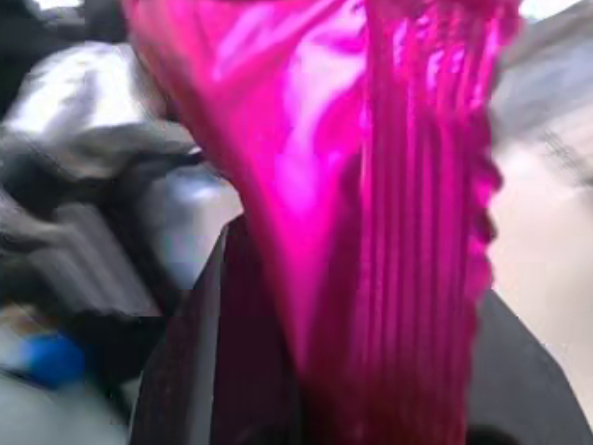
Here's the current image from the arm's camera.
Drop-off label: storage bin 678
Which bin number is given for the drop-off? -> The drop-off is storage bin 678.
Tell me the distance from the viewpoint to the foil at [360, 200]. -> 58 mm.
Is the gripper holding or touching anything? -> It seems to be holding a shiny pink packet or wrapper.
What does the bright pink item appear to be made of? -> Shiny foil or plastic film
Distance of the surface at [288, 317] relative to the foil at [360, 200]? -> 13 mm.
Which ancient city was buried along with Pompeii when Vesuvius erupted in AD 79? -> Herculaneum
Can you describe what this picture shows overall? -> A shiny, bright pink packet or wrapper with a ridged edge fills the middle of the view, very close to the camera. Behind it is a blurry jumble of dark, white and grey things on the left, with a small patch of blue, and a plain pale surface on the right. Dark shapes, possibly parts of the gripper, are at the bottom.
